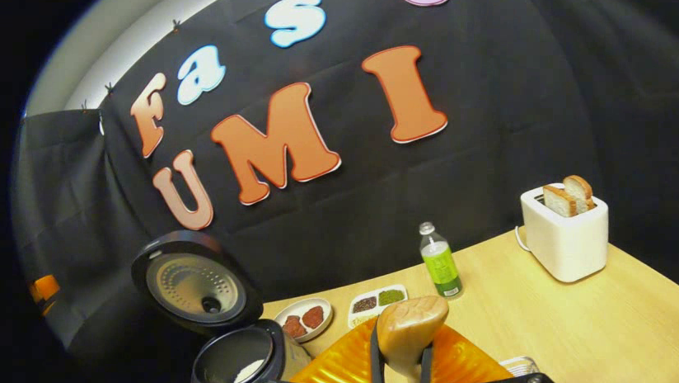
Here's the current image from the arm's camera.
[request] Need depth of the rice cooker located at x=234, y=362 from the camera.
[reply] 42.1 cm
[request] Find the distance between the rice cooker located at x=234, y=362 and the green bottle located at x=440, y=260.
[reply] 52.6 cm
[request] Going by depth from the camera, is the white toaster located at x=564, y=231 the nearer one relative to the wooden spoon located at x=407, y=322? Answer yes or no.
[reply] No
